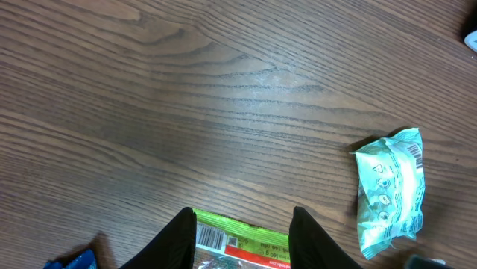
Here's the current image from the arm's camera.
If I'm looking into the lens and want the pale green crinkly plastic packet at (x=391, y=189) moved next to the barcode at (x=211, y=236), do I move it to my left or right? right
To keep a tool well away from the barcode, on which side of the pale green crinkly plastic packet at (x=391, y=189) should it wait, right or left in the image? right
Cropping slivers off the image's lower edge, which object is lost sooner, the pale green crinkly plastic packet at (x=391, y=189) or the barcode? the barcode
